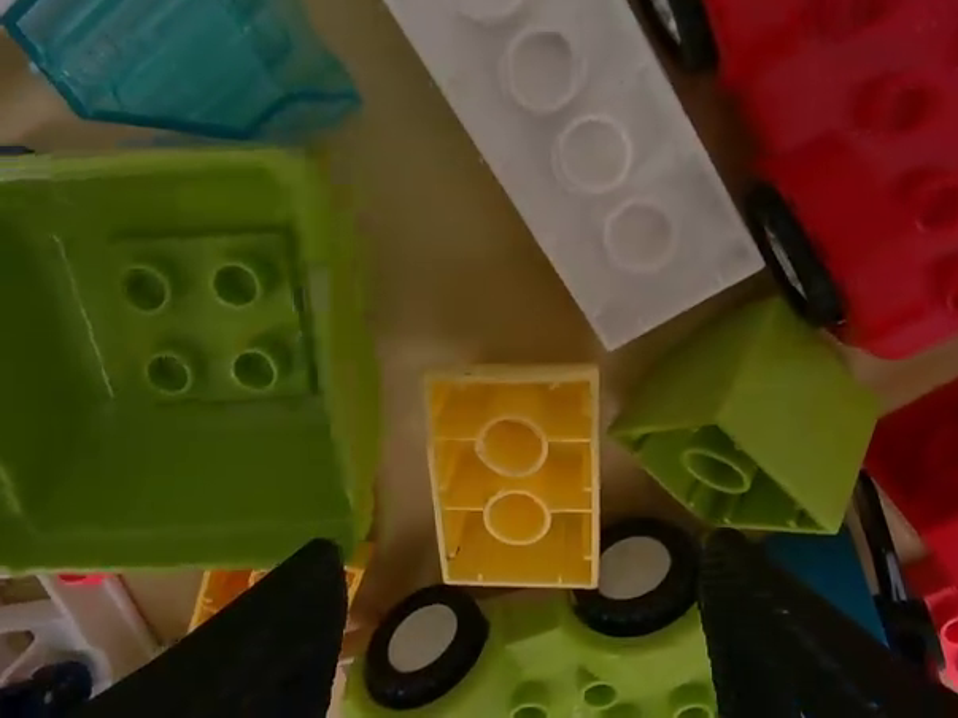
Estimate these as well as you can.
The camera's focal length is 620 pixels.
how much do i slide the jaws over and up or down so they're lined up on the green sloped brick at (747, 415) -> Just 0.038 m to the right and 0.015 m up.
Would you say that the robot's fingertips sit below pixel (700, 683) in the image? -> No.
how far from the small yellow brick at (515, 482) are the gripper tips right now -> 0.029 m, roughly.
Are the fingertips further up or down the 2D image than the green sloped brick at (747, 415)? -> The fingertips are further down in the 2D image.
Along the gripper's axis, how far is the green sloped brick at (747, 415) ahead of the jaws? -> Approximately 0.020 m.
